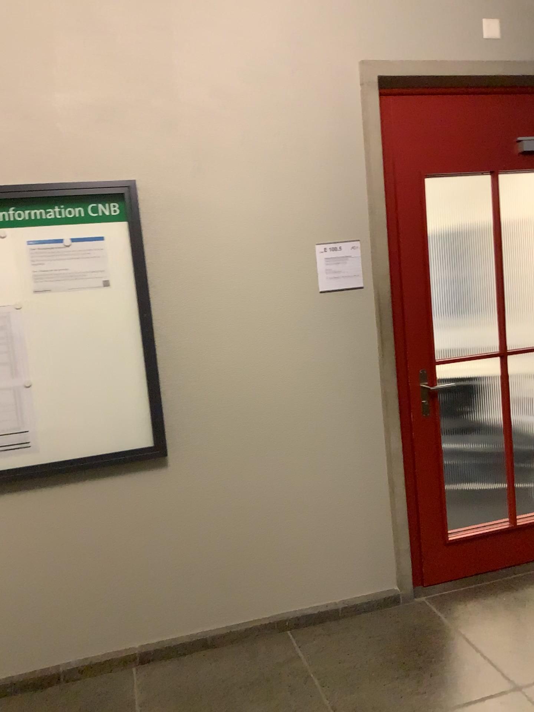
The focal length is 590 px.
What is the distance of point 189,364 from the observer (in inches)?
98.0

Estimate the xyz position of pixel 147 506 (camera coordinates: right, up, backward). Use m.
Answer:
(-0.50, -0.66, -2.48)

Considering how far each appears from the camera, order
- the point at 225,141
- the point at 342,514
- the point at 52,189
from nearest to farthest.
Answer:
the point at 52,189
the point at 225,141
the point at 342,514

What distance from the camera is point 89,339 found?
2377 mm

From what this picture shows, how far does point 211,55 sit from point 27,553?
2148mm

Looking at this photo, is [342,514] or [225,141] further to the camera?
[342,514]

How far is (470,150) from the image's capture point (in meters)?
2.81

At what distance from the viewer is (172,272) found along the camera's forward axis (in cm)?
245

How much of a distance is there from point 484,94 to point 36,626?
10.1 feet

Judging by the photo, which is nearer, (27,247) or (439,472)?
(27,247)

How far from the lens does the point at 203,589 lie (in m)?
2.57

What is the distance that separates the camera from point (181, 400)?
8.17 feet

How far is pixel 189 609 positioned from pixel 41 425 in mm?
1019

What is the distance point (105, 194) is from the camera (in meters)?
2.33

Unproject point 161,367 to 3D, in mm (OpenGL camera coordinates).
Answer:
(-434, -79, -2457)

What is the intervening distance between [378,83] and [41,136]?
1.47 meters

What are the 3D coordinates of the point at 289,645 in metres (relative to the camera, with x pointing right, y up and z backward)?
(0.10, -1.25, -2.49)

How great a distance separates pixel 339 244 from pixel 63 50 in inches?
52.8

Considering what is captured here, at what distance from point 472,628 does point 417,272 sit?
1.58 m

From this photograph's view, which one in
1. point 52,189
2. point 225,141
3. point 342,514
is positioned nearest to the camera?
point 52,189

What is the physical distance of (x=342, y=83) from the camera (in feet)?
8.42

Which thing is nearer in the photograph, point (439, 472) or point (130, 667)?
point (130, 667)

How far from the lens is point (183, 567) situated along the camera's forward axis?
2.54m
